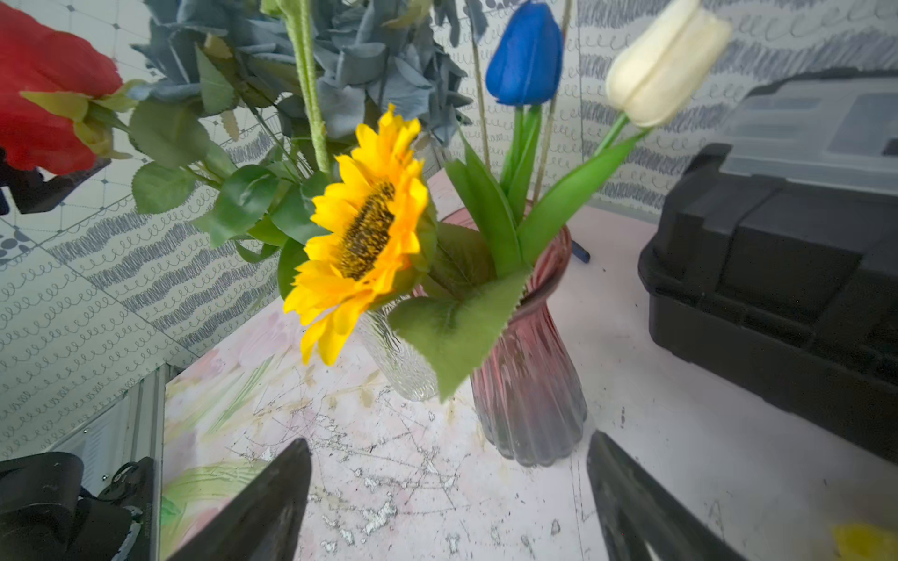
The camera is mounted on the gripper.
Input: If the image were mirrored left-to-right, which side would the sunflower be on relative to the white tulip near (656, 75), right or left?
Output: right
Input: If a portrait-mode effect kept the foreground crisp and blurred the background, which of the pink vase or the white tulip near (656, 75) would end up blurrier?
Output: the pink vase
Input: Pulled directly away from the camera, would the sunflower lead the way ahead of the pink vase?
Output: no
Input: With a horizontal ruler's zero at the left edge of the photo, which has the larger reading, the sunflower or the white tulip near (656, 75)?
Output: the white tulip
